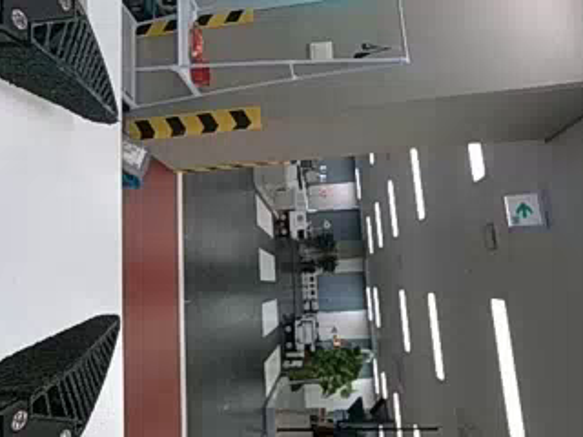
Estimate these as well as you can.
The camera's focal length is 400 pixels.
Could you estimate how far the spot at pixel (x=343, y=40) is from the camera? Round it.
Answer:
7 feet
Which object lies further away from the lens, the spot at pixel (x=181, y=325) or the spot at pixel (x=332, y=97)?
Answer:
the spot at pixel (x=181, y=325)
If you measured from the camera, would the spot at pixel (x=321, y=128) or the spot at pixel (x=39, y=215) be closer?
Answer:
the spot at pixel (x=39, y=215)
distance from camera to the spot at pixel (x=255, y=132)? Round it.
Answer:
8 feet
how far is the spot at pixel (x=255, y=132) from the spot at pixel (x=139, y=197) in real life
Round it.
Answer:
3 feet
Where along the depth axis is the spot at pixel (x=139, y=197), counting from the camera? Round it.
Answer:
8 feet
